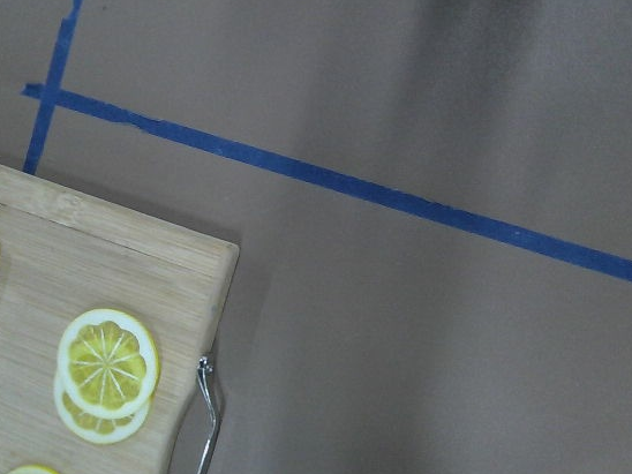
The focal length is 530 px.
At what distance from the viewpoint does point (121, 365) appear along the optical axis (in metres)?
0.284

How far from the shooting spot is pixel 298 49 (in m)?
0.283

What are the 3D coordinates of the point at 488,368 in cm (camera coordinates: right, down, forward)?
(8.8, 6.7, 27.0)

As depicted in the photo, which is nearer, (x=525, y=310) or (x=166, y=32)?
(x=525, y=310)

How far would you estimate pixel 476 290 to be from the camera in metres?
0.270

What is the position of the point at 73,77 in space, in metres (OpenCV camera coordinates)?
(-0.141, -0.093, 0.311)

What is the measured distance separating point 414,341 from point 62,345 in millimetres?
188

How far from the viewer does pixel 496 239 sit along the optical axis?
0.267 metres

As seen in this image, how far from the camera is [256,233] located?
29.2 cm

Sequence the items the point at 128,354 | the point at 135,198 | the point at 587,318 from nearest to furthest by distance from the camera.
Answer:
the point at 587,318 → the point at 128,354 → the point at 135,198

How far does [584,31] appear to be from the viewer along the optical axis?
25.5 centimetres

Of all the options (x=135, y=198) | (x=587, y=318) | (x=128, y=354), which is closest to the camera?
(x=587, y=318)

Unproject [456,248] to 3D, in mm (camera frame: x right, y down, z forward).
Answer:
(72, 6, 271)

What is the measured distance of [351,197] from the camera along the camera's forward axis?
0.921 ft

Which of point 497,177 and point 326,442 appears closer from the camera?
point 497,177

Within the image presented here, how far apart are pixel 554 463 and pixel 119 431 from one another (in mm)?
225

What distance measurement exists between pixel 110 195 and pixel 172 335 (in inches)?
3.54

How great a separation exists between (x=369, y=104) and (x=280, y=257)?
0.309 ft

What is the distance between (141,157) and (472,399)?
0.222 metres

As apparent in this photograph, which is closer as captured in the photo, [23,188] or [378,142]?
[378,142]

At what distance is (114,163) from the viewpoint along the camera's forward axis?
0.307 metres

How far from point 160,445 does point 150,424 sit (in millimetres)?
13

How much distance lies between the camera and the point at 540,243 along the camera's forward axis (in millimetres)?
263
